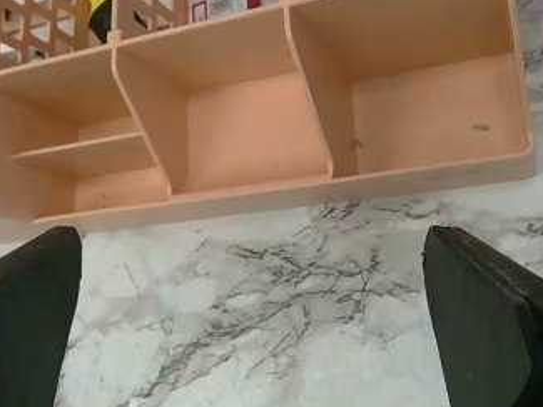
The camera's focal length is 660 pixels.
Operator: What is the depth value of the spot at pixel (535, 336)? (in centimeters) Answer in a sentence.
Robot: The spot at pixel (535, 336) sits 8.9 centimeters from the camera.
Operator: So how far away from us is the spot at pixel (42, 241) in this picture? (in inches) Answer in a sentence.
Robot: Along the camera's viewing axis, the spot at pixel (42, 241) is 5.2 inches out.
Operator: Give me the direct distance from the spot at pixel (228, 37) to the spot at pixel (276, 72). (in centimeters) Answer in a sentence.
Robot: Between the spot at pixel (228, 37) and the spot at pixel (276, 72), the distance is 4.4 centimeters.
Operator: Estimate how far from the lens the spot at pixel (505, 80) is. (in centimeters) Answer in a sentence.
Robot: The distance between the lens and the spot at pixel (505, 80) is 29.8 centimeters.
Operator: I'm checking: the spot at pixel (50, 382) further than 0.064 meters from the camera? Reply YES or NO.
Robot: YES
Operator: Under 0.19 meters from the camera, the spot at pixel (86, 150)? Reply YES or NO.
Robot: NO
